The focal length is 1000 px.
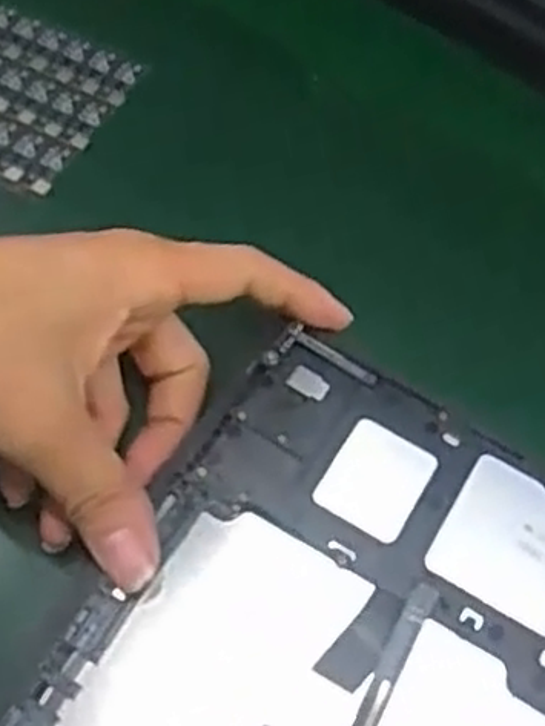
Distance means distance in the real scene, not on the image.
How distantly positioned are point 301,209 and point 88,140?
0.091 m

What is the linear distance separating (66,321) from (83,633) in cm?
8.4

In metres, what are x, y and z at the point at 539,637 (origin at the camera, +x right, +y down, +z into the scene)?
(0.075, 0.077, 0.281)

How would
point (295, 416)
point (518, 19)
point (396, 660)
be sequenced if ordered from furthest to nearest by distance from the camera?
point (518, 19)
point (295, 416)
point (396, 660)

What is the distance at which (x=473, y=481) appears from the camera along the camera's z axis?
301 millimetres

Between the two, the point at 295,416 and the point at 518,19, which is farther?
the point at 518,19

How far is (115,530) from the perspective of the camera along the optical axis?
0.282 meters

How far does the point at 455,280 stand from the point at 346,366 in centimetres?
11.9

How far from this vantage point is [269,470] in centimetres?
30.2

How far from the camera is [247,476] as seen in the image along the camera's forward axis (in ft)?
0.993

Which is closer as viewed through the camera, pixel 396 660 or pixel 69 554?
pixel 396 660

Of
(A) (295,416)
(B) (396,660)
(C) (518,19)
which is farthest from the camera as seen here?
(C) (518,19)

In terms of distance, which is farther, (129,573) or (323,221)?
(323,221)

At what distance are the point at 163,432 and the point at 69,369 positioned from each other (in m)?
0.047

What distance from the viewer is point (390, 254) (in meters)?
0.419

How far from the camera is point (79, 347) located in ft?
0.924

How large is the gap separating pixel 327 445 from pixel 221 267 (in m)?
0.063

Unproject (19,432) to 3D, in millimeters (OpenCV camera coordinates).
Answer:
(-65, 18, 268)

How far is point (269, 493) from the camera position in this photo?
0.300 meters

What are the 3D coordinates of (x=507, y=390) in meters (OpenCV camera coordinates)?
(0.099, 0.012, 0.415)

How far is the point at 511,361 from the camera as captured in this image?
1.359 ft

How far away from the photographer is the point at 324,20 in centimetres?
42.7

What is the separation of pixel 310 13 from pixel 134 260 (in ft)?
0.634
